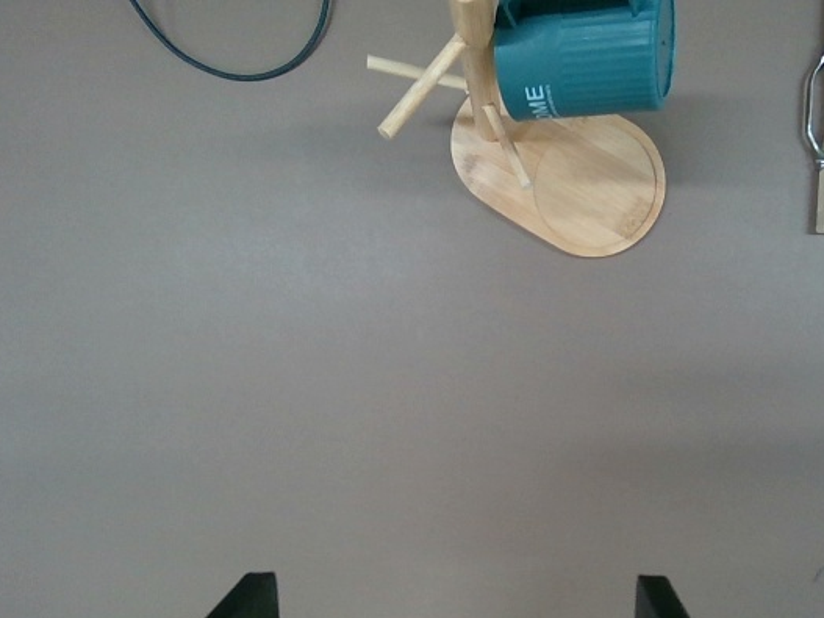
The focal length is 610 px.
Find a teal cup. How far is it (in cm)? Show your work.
Location: (574, 58)
Endpoints: (496, 60), (673, 60)
Span in the image = 673 - 496 = 177 px
True span: about 11.1 cm
Distance from the camera = focal length * true span / span in the image = 610 * 11.1 / 177 = 38.3 cm
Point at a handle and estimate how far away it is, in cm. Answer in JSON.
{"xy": [821, 157], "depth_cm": 58.1}
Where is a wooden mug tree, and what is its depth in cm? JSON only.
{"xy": [580, 180], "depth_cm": 59.0}
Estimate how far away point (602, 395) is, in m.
0.628
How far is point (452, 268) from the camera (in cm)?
61.4
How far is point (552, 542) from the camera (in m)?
0.650
